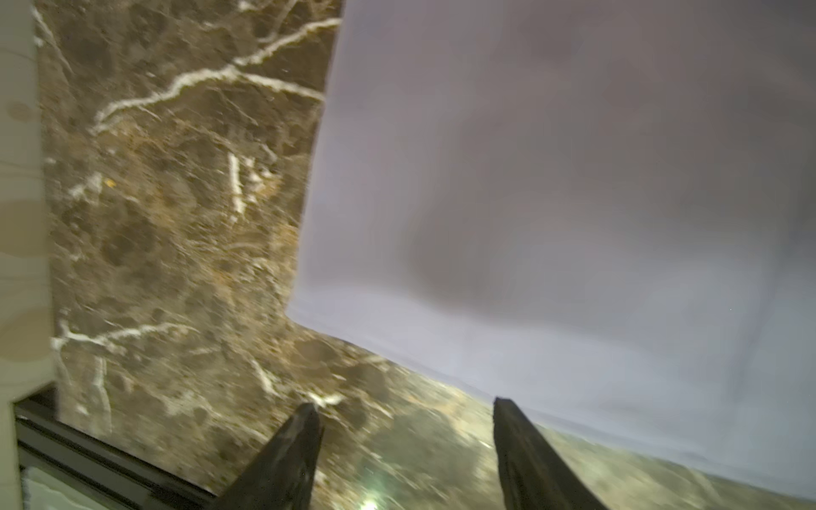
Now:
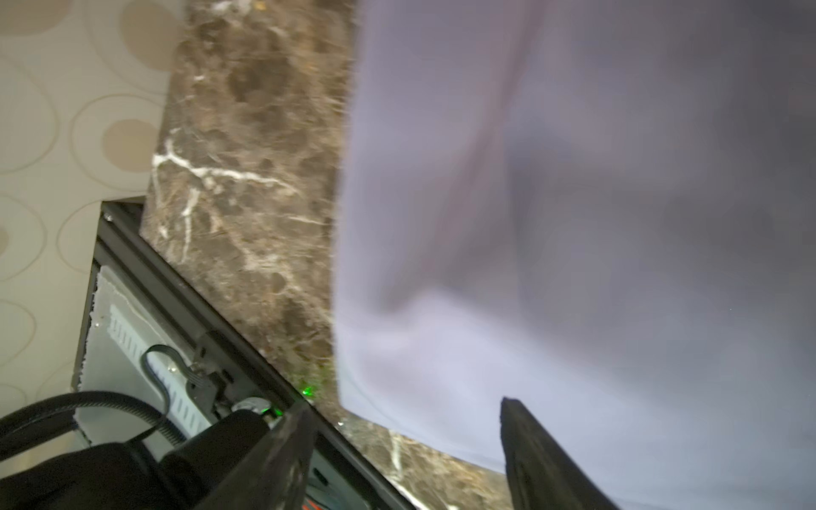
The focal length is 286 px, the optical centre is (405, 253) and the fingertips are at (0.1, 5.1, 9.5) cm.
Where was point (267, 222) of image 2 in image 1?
[174, 364]
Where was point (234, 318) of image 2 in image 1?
[174, 466]
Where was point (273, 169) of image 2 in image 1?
[165, 315]
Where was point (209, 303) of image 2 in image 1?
[146, 462]
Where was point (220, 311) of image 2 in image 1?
[158, 465]
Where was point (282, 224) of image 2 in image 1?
[187, 361]
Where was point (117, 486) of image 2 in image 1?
out of view
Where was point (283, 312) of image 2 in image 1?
[214, 441]
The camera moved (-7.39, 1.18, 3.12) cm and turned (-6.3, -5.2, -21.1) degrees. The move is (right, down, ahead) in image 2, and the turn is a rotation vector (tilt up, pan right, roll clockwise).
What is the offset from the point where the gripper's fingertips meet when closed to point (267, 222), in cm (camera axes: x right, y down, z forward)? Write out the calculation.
In image 1: (174, 364)
Lens distortion: small
With the camera's turn undone = (174, 364) rotated by (6.3, 5.2, 21.1) degrees = (201, 247)
Shift in x = 201 - 267 = -66 px
Pixels from centre = 201 - 405 = -204 px
Depth = (focal length * move right - pixels from centre * move ahead) / shift = (286 * (-7.39) - (-204) * 3.12) / (-66) = (-2113.54 - (-636.48)) / (-66) = -1477.06 / (-66) = 22.4 cm
Right of the camera = (x - centre x) * depth / focal length = (267 - 405) * 22.4 / 286 = -10.8 cm
Down from the camera = (y - centre y) * depth / focal length = (222 - 253) * 22.4 / 286 = -2.4 cm
Offset = (right, down, depth) - fingertips = (-10.8, -2.4, 22.4) - (0.1, 5.1, 9.5) = (-10.9, -7.5, 12.9) cm
Between the fingers? no
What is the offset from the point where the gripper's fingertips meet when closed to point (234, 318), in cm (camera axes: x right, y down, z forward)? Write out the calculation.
In image 1: (174, 466)
Lens distortion: small
With the camera's turn undone = (174, 466) rotated by (6.3, 5.2, 21.1) degrees = (177, 330)
Shift in x = 177 - 234 = -57 px
Pixels from centre = 177 - 405 = -228 px
Depth = (focal length * move right - pixels from centre * move ahead) / shift = (286 * (-7.39) - (-228) * 3.12) / (-57) = (-2113.54 - (-711.36)) / (-57) = -1402.18 / (-57) = 24.6 cm
Right of the camera: about -14.7 cm
Down from the camera: about 5.2 cm
Offset = (right, down, depth) - fingertips = (-14.7, 5.2, 24.6) - (0.1, 5.1, 9.5) = (-14.8, 0.1, 15.1) cm
Between the fingers? no
